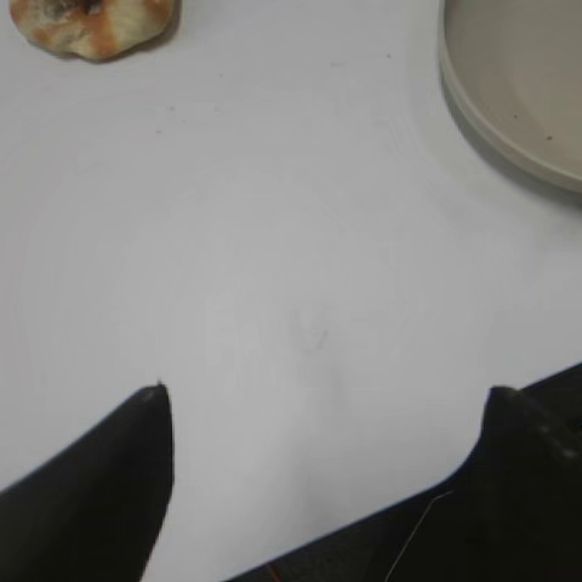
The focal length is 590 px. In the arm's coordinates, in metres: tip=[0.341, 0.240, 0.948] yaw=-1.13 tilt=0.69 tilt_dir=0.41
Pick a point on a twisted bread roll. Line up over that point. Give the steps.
Twisted bread roll: pixel (95, 22)
Spot straight below the gripper: (306, 453)
Gap right in the picture ≈ -0.134 m
Gap up in the picture ≈ 0.258 m
Picture right, in the arm's axes = (cos(yaw), sin(yaw)) = (cos(-1.13), sin(-1.13)) = (0.427, -0.904)
Picture up, in the arm's axes = (-sin(yaw), cos(yaw)) = (0.904, 0.427)
Move = gap right × picture right + gap up × picture up = -0.134 × (0.427, -0.904) + 0.258 × (0.904, 0.427) = (0.176, 0.231) m
Goal = tip + move = (0.341, 0.240) + (0.176, 0.231) = (0.517, 0.471) m
Distance to move = √(0.176² + 0.231²) = 0.290 m
Lined up before moving (within 0.02 m)? 0.290 ≥ 0.02, so no
